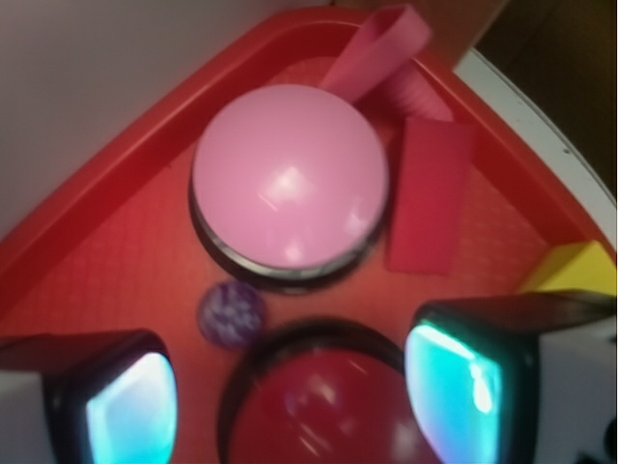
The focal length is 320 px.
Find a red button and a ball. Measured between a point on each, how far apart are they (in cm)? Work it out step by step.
Red button: at (319, 406), depth ≈ 10.6 cm
Ball: at (232, 314), depth ≈ 12.1 cm
Difference across the image ≈ 4.3 cm
Depth difference = 12.1 - 10.6 = 1.5 cm
Distance = sqrt(difference across the image^2 + depth difference^2) = sqrt(4.3^2 + 1.5^2) = 4.6 cm
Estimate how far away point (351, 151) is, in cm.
11.3
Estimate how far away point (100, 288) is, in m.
0.143
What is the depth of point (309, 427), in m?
0.105
